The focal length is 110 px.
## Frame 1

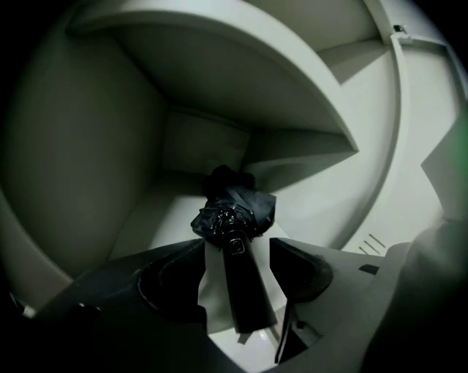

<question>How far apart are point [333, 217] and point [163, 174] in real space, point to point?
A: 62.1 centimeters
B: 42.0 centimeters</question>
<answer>B</answer>
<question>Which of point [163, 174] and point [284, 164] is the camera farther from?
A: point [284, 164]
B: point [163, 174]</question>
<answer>B</answer>
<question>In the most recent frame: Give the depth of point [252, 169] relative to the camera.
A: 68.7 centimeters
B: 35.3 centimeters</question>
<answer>B</answer>
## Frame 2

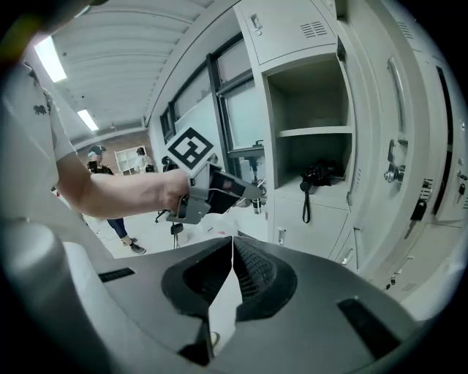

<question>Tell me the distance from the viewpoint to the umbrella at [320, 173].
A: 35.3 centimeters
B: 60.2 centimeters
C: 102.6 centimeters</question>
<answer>A</answer>
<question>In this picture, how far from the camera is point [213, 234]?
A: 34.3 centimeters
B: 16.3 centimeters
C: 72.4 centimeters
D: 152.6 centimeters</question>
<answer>D</answer>
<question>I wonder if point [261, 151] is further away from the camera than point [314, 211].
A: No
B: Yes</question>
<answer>B</answer>
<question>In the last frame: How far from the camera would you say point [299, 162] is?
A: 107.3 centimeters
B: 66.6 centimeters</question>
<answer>B</answer>
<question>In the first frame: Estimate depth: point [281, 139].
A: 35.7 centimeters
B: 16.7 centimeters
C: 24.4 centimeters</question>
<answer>C</answer>
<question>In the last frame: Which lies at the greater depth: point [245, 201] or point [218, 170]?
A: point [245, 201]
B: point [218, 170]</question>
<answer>A</answer>
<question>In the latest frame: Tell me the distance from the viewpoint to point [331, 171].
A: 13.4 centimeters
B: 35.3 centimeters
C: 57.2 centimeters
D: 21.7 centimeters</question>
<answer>B</answer>
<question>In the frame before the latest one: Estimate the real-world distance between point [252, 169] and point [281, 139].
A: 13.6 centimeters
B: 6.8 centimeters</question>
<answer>A</answer>
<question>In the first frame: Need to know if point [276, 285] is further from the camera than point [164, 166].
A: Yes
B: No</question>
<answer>B</answer>
